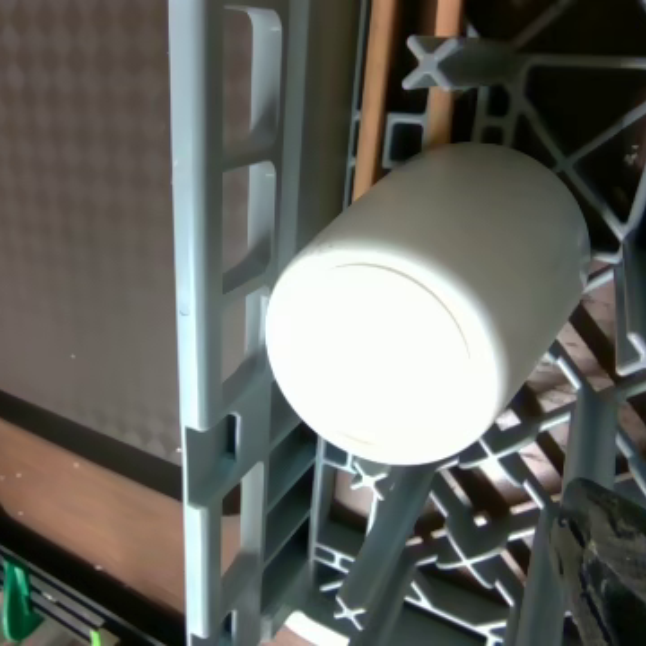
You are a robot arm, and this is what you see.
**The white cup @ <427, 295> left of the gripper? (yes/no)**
no

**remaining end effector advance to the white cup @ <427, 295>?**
3.6 centimeters

